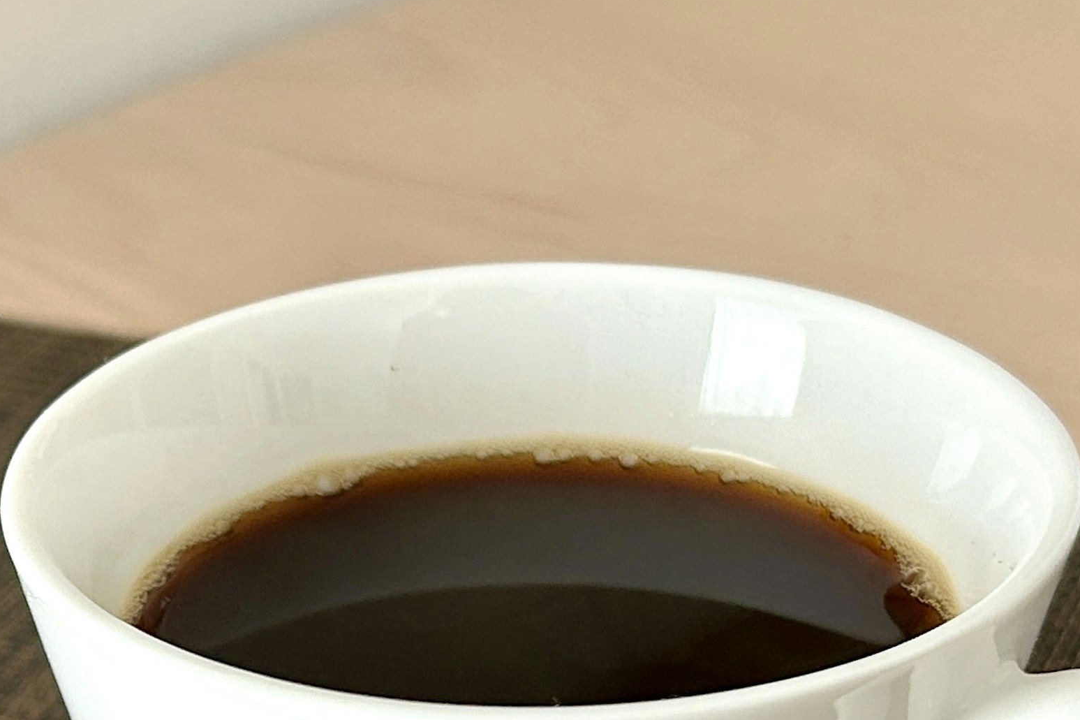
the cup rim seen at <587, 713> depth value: 11 inches
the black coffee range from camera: 14 inches
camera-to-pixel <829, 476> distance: 14 inches
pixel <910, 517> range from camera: 14 inches
